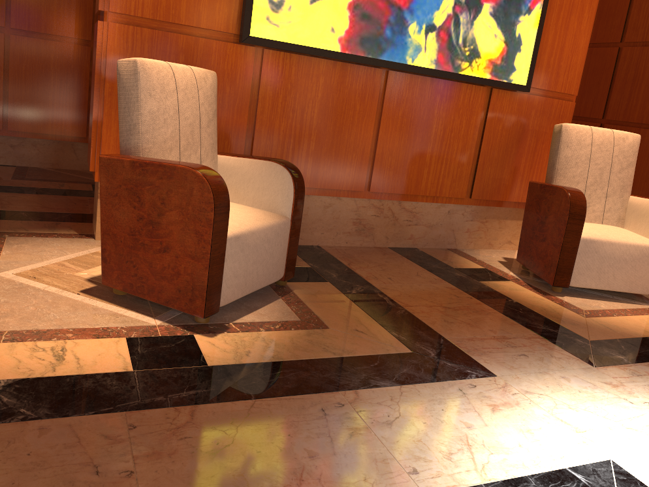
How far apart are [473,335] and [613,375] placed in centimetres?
56

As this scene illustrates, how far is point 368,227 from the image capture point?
375 cm

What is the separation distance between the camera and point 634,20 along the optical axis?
5836mm

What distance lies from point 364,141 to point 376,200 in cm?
41

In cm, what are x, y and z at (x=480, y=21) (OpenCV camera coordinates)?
(97, -138, 354)

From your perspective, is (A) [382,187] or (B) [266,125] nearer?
(B) [266,125]

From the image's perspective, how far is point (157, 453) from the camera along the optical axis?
1.46 metres

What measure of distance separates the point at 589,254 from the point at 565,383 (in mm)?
1332

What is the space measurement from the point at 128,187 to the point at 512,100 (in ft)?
8.96

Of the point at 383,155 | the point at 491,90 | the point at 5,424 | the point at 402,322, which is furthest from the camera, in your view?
the point at 491,90

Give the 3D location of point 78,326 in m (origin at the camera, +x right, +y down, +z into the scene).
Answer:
(-0.88, 0.29, 2.08)

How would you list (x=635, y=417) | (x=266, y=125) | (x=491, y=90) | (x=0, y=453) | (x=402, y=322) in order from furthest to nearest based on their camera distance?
(x=491, y=90) → (x=266, y=125) → (x=402, y=322) → (x=635, y=417) → (x=0, y=453)

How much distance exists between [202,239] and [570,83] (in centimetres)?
312

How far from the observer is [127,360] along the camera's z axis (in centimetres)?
189

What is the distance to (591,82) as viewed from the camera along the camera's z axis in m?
6.32

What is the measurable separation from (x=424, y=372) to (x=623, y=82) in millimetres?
5187

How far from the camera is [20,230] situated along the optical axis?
307 centimetres

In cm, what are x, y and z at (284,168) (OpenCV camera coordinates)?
(-18, -35, 264)

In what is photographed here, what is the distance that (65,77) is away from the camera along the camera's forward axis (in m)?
4.71

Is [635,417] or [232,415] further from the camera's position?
[635,417]

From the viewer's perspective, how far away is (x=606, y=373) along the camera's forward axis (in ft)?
7.64

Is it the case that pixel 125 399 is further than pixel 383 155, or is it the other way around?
pixel 383 155

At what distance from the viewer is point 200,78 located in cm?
257
